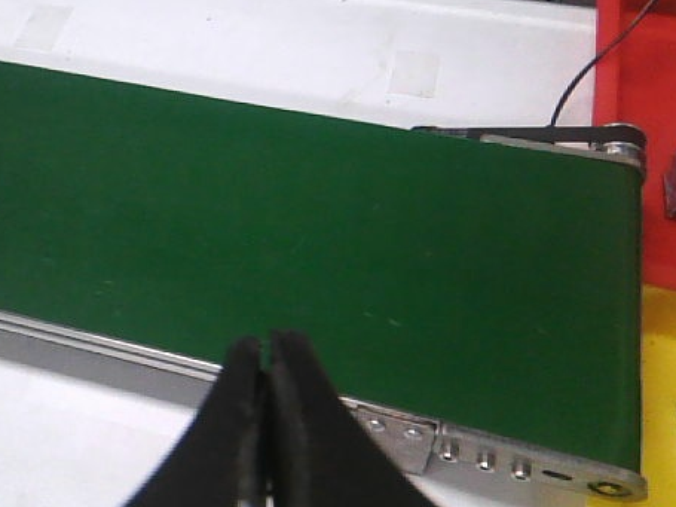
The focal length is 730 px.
depth to the red tray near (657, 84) - 47.0 cm
the red tray sideways distance from gripper - 24.6 cm right
